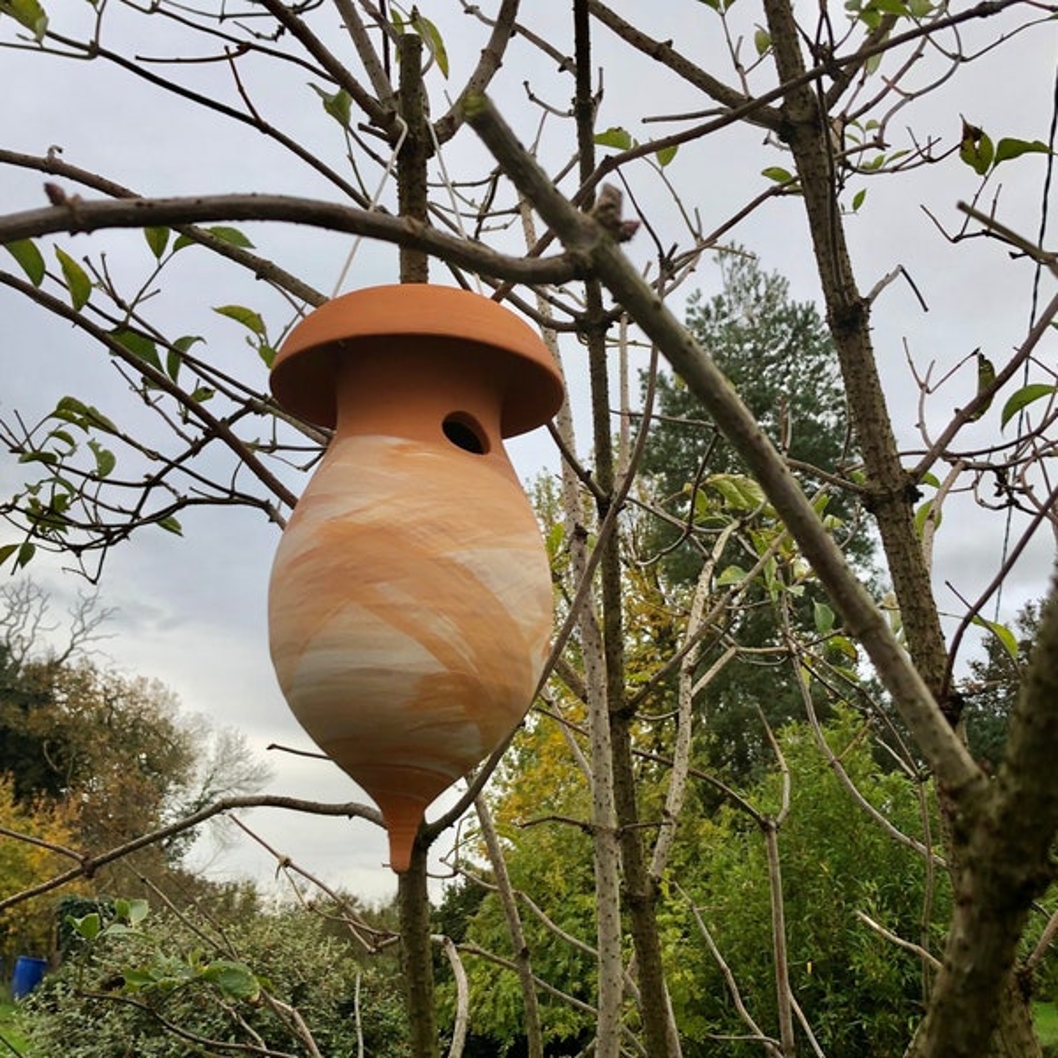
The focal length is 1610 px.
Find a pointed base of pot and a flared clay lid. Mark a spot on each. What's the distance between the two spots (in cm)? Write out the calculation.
Pointed base of pot: at (401, 827), depth ≈ 87.7 cm
Flared clay lid: at (422, 320), depth ≈ 87.6 cm
Gap across the image ≈ 27.6 cm
Depth gap = 87.7 − 87.6 = 0.1 cm
Distance = √(gap across the image² + depth gap²) = √(27.6² + 0.1²) = 27.6 cm
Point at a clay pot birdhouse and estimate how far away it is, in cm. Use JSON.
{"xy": [411, 538], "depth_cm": 83.5}
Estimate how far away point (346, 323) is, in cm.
88.1
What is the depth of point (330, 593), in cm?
83.3
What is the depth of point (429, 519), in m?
0.841
